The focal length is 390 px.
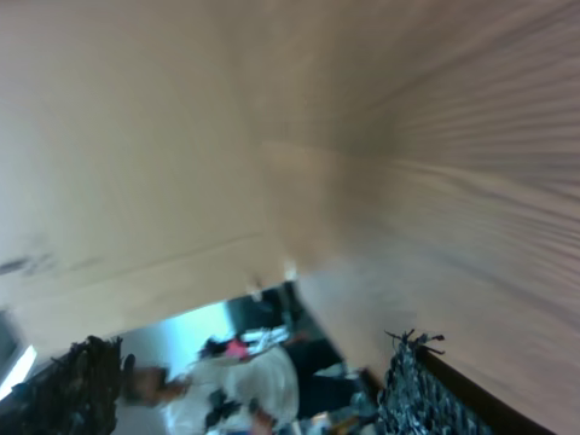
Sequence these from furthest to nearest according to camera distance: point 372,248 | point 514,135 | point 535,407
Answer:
point 372,248
point 535,407
point 514,135

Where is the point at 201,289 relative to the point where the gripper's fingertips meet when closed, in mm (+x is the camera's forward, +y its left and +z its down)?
(885, 218, 147)

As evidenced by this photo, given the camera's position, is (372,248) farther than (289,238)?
No

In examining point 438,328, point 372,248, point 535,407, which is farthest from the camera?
point 372,248

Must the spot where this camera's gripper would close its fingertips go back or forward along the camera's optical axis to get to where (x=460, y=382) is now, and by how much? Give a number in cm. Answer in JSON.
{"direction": "back", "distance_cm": 2.2}

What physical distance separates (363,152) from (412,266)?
5.30 inches

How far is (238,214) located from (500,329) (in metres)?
0.72

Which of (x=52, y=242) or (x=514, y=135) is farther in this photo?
(x=52, y=242)

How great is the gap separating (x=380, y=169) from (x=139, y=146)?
0.61 m

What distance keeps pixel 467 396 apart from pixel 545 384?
0.26 m

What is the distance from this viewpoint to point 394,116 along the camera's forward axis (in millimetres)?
361

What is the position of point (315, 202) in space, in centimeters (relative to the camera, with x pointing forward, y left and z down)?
(68.1, -4.3, -2.6)

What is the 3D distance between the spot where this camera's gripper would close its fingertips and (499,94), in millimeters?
226

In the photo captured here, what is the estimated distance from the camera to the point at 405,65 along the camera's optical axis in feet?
1.06

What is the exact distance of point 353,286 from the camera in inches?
23.86

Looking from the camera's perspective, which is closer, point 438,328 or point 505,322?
point 505,322

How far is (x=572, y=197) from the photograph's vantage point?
0.711ft

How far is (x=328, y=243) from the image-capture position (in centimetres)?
67.4

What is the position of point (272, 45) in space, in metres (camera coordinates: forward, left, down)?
(0.685, 0.031, -0.303)

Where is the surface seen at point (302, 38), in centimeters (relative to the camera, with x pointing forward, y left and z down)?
(52.9, -1.6, -24.2)

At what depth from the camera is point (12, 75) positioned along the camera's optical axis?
0.73 meters

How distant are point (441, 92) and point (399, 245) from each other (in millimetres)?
178

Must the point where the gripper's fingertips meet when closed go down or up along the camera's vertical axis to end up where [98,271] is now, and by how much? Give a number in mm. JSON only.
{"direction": "down", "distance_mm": 92}

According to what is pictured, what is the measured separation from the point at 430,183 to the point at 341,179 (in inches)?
8.14

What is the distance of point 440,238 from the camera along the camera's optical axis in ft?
1.13

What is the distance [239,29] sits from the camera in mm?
850

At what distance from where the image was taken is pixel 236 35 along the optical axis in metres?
0.85
